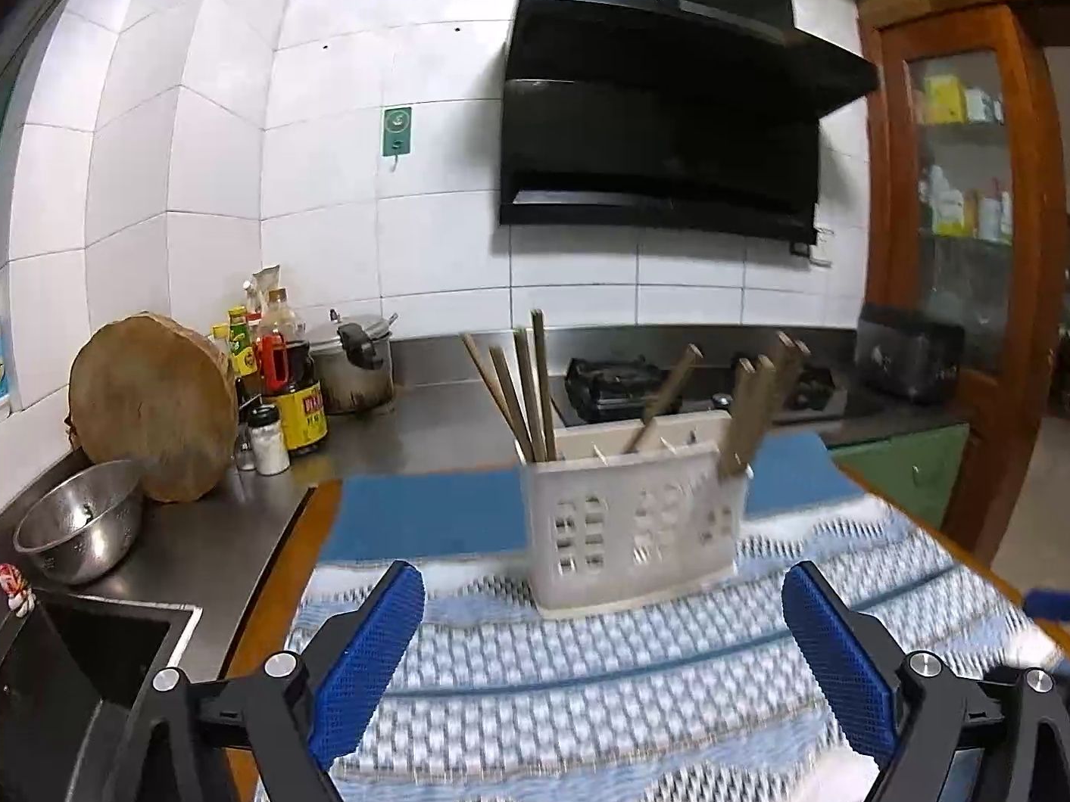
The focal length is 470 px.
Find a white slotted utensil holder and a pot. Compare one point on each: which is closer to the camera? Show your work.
White slotted utensil holder: pixel (625, 532), depth ≈ 35.7 cm
Pot: pixel (351, 350), depth ≈ 78.4 cm
Comparison: 35.7 < 78.4
Closer: white slotted utensil holder
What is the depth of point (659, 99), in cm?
92.1
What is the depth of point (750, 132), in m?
1.005
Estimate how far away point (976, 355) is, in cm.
104.2
